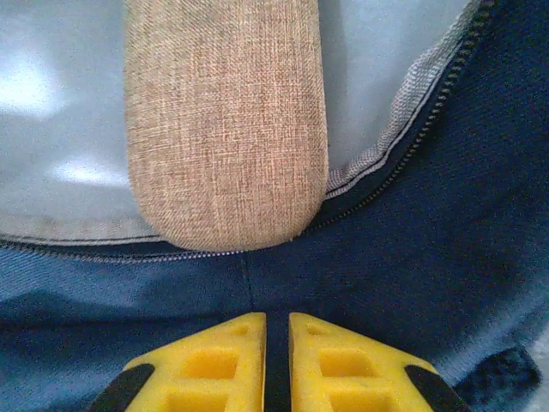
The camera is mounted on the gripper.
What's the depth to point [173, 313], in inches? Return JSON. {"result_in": 4.5}
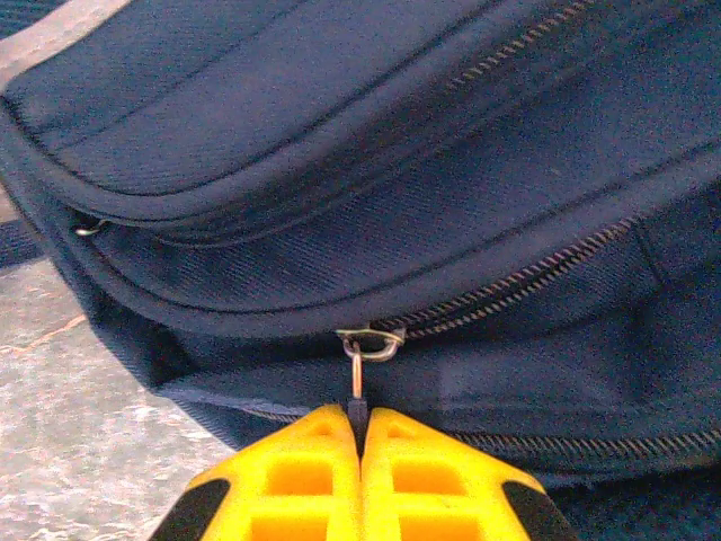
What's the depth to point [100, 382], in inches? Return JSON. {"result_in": 7.2}
